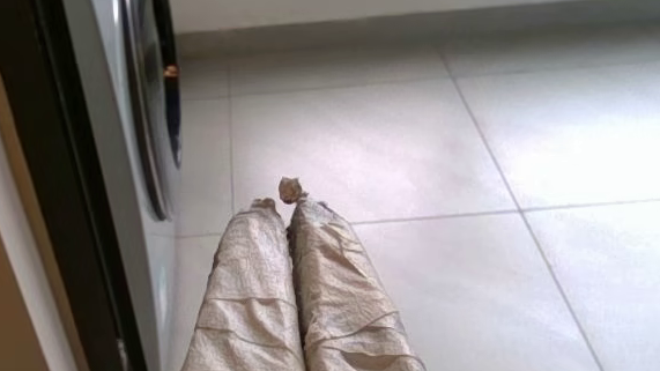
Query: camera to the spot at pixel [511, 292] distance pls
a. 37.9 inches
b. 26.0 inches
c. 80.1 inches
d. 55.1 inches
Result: d
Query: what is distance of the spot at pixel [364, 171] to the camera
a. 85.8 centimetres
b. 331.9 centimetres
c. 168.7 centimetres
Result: c
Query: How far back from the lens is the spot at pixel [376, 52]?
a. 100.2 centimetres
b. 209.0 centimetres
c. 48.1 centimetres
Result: b
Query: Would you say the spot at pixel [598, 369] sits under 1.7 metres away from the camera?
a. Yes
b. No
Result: a
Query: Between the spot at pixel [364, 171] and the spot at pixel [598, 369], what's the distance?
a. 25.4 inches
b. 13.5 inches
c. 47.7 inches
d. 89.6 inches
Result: a
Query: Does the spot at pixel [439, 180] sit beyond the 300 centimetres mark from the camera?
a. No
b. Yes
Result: a
